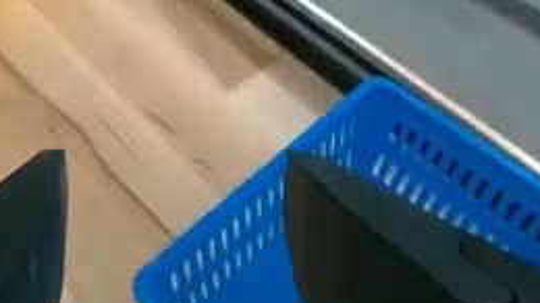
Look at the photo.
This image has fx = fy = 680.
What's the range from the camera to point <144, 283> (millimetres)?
252
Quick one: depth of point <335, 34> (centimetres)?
40.1
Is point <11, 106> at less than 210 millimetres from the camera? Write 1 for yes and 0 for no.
0
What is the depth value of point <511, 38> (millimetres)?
1663
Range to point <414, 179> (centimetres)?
33.9
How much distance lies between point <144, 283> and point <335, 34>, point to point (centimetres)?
20.6
